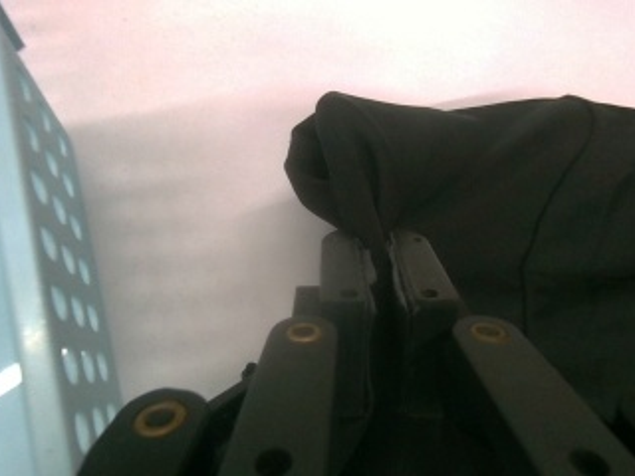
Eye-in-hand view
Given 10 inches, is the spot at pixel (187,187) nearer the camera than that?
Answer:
yes
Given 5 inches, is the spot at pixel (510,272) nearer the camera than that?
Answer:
no
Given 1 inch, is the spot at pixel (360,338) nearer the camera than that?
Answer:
no
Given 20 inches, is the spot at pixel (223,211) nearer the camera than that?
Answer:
yes
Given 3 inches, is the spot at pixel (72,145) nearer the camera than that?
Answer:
no
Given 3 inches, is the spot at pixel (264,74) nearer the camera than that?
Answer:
no
